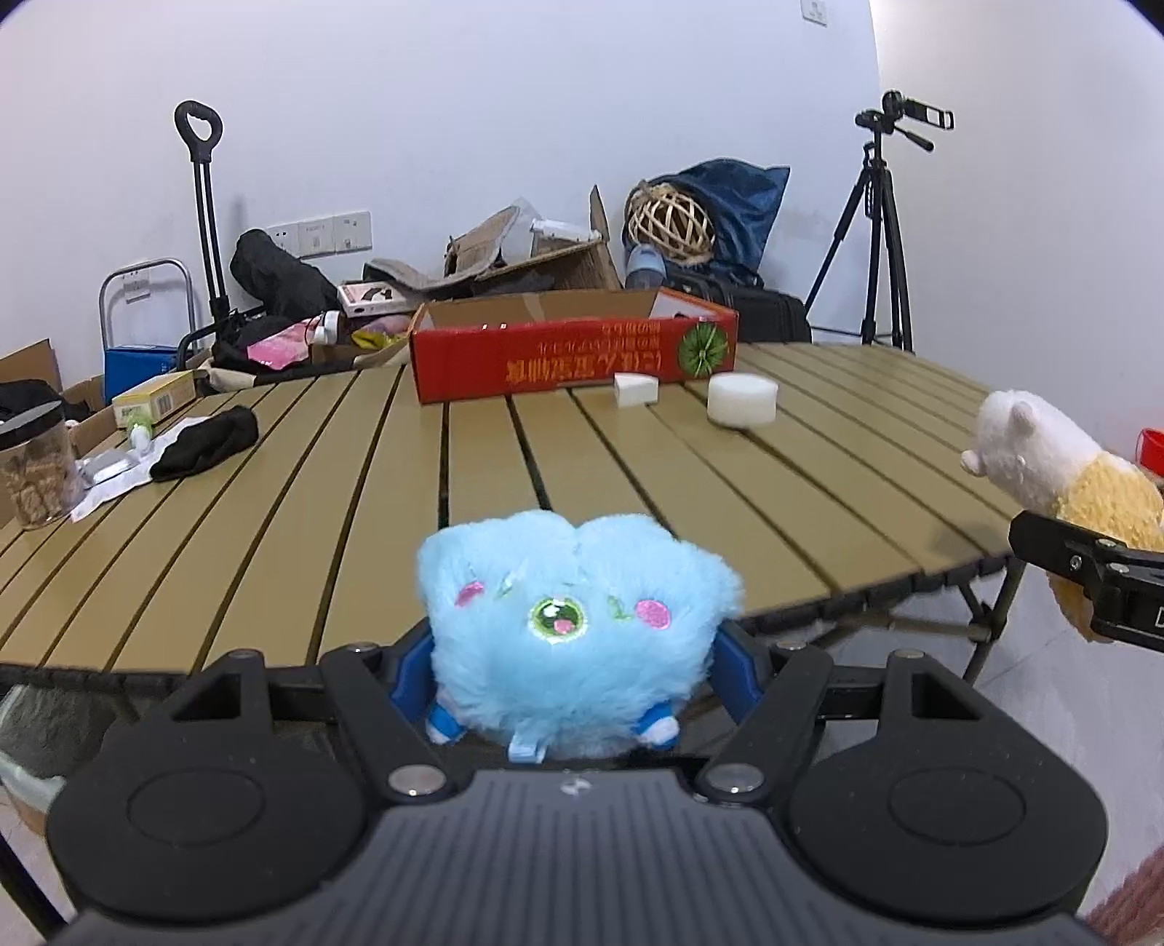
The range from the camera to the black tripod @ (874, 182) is 96 cm.
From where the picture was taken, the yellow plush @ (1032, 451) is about 18 cm away.
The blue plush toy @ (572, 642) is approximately 7 cm in width.
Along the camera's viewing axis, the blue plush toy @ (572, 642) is 11 cm out.
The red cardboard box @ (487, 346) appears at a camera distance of 49 cm.
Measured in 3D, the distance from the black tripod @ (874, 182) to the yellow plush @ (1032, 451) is 114 cm.
